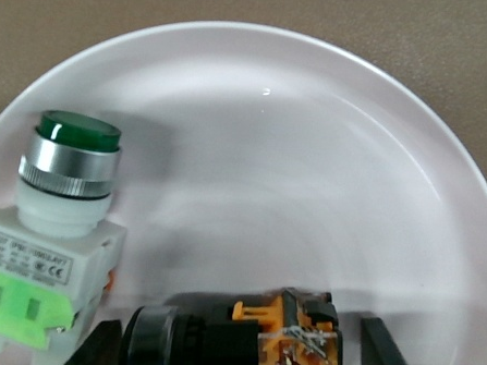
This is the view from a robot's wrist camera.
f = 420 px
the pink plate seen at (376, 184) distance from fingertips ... 3 inches
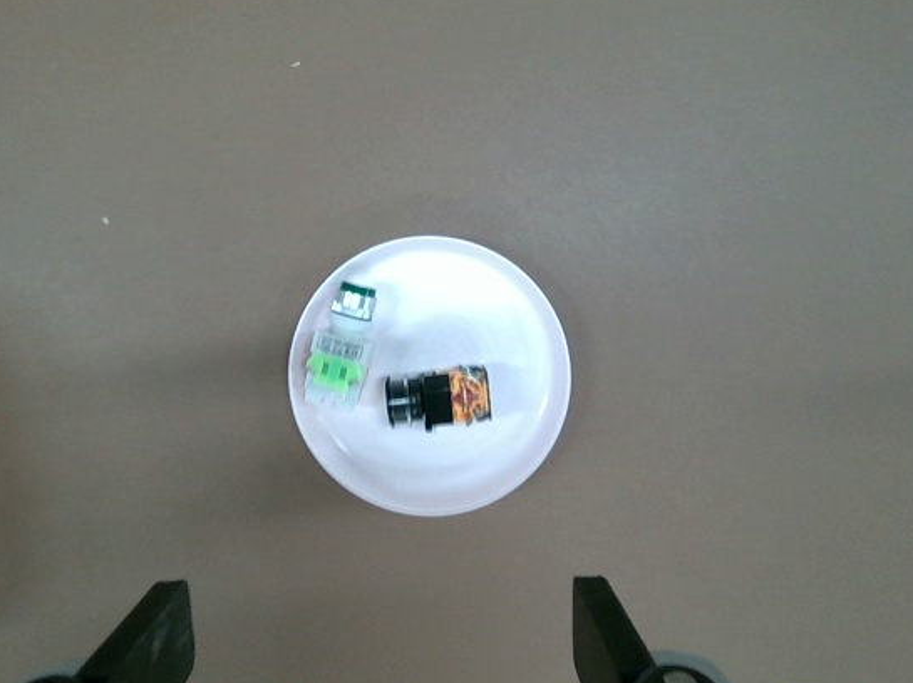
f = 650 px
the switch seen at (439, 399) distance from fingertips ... 10 inches
